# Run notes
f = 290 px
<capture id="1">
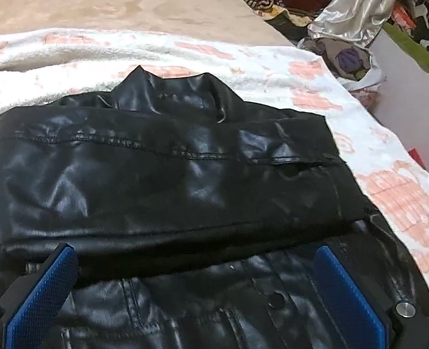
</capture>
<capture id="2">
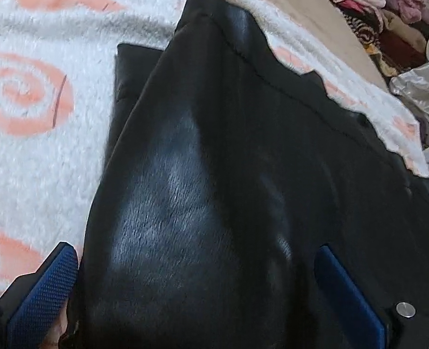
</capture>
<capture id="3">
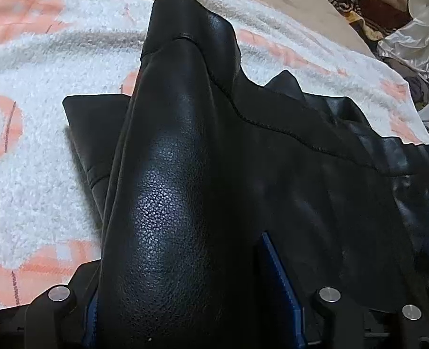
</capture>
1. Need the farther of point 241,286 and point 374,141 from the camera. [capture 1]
point 374,141
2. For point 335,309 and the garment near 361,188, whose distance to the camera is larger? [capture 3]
garment near 361,188
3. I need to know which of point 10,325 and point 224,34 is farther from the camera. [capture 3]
point 224,34
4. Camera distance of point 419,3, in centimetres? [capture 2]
116.4
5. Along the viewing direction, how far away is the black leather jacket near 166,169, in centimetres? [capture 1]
26.8
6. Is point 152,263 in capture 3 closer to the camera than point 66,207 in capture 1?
yes
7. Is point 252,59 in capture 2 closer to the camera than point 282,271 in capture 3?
no
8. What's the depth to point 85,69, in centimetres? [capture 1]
40.3
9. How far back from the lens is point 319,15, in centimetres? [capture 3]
69.6
